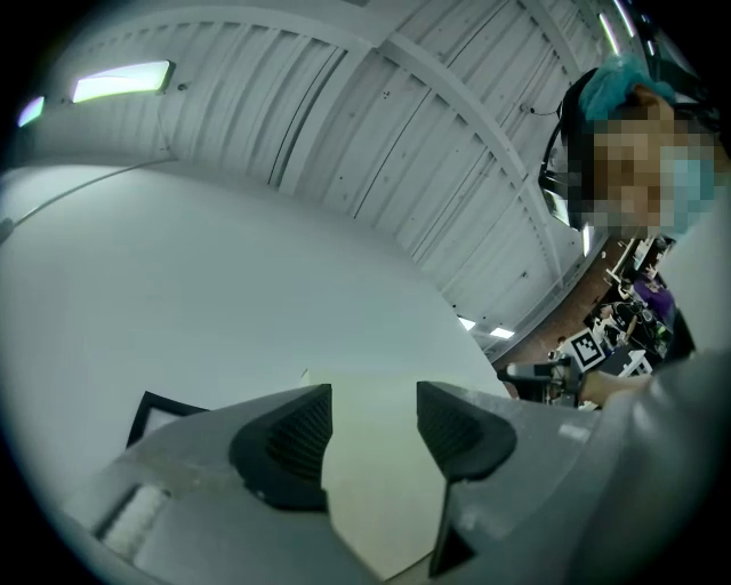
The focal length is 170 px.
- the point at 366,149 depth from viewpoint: 1.044 metres.
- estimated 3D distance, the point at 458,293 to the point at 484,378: 2.103 metres.
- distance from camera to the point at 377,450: 0.223 metres.
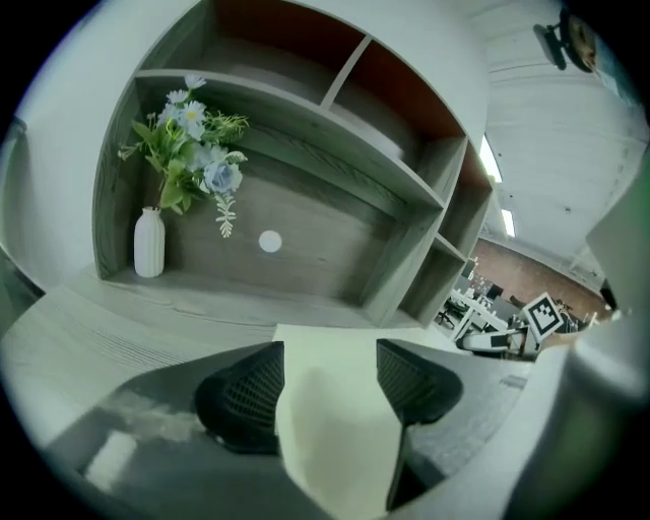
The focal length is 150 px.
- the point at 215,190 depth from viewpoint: 0.151 metres.
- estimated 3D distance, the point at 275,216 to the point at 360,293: 0.324 metres.
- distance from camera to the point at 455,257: 0.428 metres.
